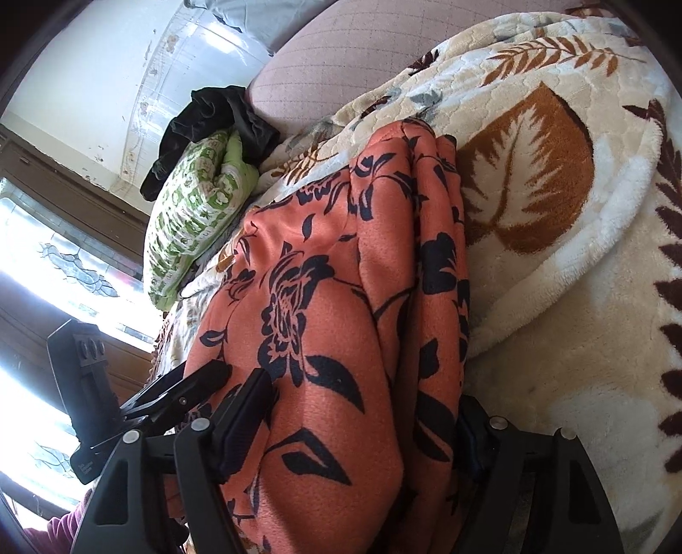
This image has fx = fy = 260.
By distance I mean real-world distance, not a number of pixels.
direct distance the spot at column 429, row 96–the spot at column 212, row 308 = 29.8 centimeters
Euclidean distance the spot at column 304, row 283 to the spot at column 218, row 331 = 10.3 centimeters
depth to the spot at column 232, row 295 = 19.2 centimeters
